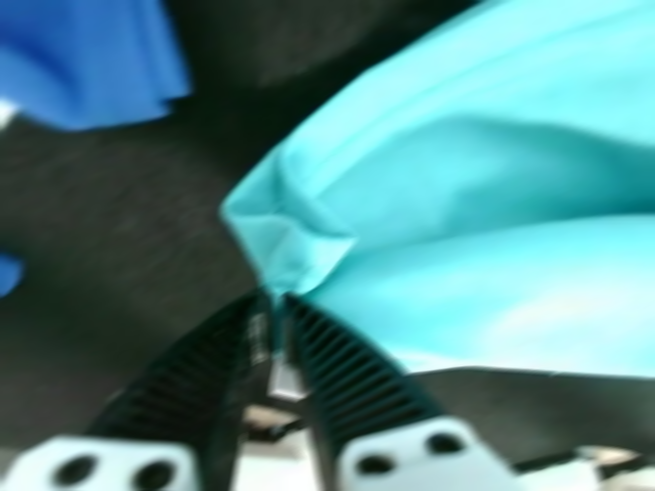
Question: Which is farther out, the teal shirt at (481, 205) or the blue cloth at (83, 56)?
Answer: The teal shirt

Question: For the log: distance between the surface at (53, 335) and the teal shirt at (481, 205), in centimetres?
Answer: ~19.4cm

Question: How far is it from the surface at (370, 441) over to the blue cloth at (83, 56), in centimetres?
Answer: ~13.3cm

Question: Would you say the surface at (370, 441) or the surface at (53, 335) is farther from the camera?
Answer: The surface at (53, 335)

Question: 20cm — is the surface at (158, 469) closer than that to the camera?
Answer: Yes

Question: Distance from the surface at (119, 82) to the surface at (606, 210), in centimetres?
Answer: ~17.2cm

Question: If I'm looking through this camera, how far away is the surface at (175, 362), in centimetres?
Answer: ~9.7cm

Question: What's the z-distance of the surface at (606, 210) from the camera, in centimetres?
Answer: ~17.0cm

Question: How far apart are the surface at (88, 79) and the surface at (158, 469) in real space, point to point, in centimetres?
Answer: ~11.9cm

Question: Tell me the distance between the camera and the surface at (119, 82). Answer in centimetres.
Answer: ~14.3cm

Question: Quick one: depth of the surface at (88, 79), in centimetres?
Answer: ~14.1cm

